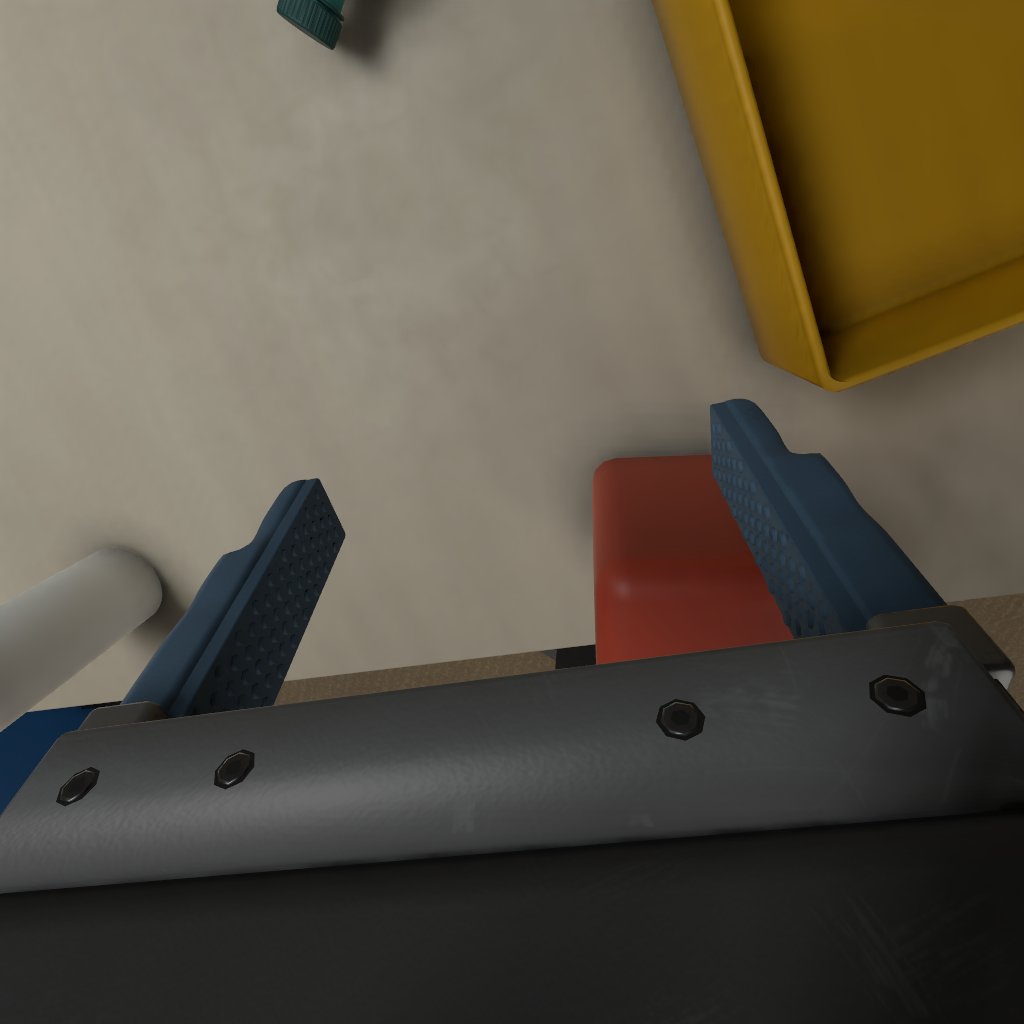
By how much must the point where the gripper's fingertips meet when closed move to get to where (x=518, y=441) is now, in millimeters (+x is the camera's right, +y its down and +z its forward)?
(5, -45, 305)

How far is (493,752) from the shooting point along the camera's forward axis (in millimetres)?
62

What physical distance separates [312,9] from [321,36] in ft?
0.04

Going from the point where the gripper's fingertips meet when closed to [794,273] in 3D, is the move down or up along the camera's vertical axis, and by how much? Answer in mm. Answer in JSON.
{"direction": "up", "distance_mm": 107}

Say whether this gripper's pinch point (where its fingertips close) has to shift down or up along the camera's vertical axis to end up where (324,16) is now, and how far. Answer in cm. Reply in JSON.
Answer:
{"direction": "up", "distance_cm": 26.9}

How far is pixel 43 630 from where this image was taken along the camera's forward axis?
0.44m

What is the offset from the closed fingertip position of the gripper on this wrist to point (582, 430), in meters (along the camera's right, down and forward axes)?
(0.054, -0.053, 0.296)

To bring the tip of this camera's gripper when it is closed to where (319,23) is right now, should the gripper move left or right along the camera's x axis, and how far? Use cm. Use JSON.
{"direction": "left", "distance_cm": 10.9}

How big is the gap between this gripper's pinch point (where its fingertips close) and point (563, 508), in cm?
32.4

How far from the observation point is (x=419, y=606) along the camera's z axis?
526mm

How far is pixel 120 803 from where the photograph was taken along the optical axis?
67 millimetres

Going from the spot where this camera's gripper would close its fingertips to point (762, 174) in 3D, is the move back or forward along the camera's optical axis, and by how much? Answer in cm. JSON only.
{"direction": "forward", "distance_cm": 12.1}

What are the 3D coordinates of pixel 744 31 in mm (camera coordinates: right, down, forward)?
(137, -283, 346)

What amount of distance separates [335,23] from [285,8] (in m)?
0.03

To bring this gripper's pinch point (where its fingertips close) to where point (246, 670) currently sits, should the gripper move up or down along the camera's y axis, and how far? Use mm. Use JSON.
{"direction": "down", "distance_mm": 40}

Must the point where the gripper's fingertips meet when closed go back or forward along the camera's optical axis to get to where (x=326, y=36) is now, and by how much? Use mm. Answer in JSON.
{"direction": "forward", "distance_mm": 184}

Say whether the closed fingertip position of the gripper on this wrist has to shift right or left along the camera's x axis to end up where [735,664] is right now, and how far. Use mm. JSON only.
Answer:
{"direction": "right", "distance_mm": 24}

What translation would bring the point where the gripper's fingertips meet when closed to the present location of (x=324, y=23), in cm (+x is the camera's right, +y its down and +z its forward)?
(-10.7, -26.8, 17.9)

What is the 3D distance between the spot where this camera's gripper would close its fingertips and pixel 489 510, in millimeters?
330
